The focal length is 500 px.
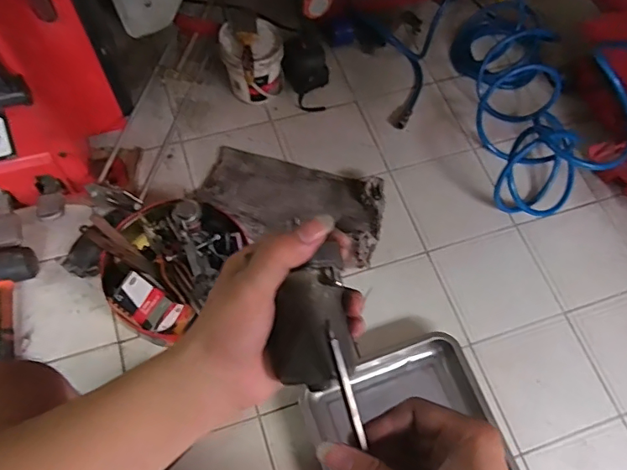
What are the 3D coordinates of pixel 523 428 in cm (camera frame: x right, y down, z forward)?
(36.2, 33.5, 82.2)

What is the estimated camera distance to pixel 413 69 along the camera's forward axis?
3.877 feet

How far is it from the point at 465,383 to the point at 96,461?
0.688m

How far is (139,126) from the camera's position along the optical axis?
1039 millimetres

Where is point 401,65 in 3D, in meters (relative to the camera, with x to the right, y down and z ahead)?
(0.207, -0.387, 1.193)

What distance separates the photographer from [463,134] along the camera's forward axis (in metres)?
1.101

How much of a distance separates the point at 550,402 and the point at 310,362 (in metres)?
0.727

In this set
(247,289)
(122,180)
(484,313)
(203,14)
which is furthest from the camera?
(203,14)

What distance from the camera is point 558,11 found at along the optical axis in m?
1.252

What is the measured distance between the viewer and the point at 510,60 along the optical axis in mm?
1169

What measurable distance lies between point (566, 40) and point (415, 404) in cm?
120.1

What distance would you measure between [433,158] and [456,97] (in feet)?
0.634

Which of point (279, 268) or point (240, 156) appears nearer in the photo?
point (279, 268)

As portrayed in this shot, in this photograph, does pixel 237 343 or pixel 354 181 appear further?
pixel 354 181

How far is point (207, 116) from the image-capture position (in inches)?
43.00

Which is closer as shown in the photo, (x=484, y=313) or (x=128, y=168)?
(x=484, y=313)

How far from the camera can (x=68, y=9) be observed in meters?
0.797

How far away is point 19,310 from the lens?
2.932ft

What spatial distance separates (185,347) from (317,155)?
827 mm

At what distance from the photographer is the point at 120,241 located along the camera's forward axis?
91.7 centimetres

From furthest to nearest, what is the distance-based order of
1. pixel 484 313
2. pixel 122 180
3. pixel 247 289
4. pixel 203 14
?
1. pixel 203 14
2. pixel 122 180
3. pixel 484 313
4. pixel 247 289

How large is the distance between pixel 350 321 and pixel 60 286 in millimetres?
773

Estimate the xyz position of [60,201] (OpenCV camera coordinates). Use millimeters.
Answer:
(-456, -57, 921)
